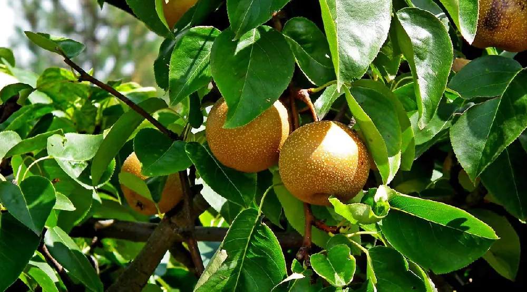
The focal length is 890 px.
I'm curious how wide the golden brown pear at (323, 163) is. Tell me briefly. Answer: Maybe 0.066m.
Give me the width of the thin stem at (120, 97), please. Tell me briefly. Answer: roughly 0.005m
Do you think the golden brown pear at (323, 163) or the thin stem at (120, 97) is closer to the camera? Tell me briefly. Answer: The golden brown pear is in front.
Based on this photo, what's the distance between the golden brown pear at (323, 163) and the green leaf at (426, 56)? Tell me briefly. Answer: I get 0.110m.
